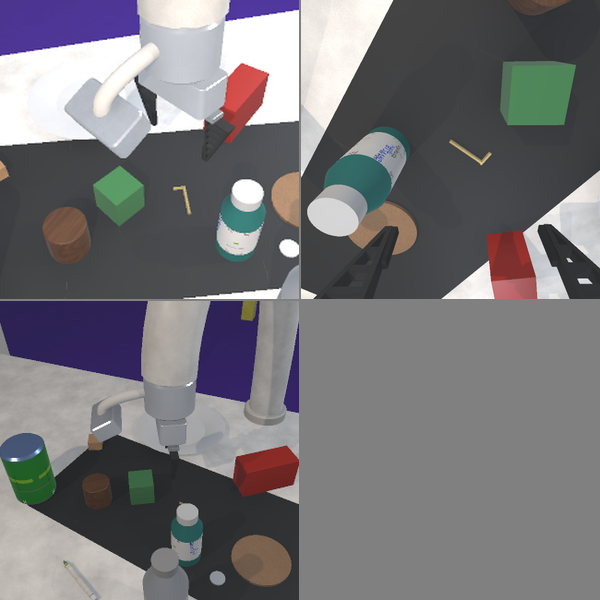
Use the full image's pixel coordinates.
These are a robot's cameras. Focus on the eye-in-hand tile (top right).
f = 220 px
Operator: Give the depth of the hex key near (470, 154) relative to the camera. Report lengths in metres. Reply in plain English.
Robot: The z-distance from the camera to the hex key near (470, 154) is 0.216 m.
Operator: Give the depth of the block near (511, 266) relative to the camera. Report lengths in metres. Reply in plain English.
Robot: The z-distance from the camera to the block near (511, 266) is 0.220 m.
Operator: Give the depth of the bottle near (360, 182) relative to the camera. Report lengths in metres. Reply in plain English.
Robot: The z-distance from the camera to the bottle near (360, 182) is 0.144 m.
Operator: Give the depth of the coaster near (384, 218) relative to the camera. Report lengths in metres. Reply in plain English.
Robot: The z-distance from the camera to the coaster near (384, 218) is 0.259 m.
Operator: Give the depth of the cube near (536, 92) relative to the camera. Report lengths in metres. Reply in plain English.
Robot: The z-distance from the camera to the cube near (536, 92) is 0.148 m.
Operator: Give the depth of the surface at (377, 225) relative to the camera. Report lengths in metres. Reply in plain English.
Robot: The z-distance from the camera to the surface at (377, 225) is 0.264 m.
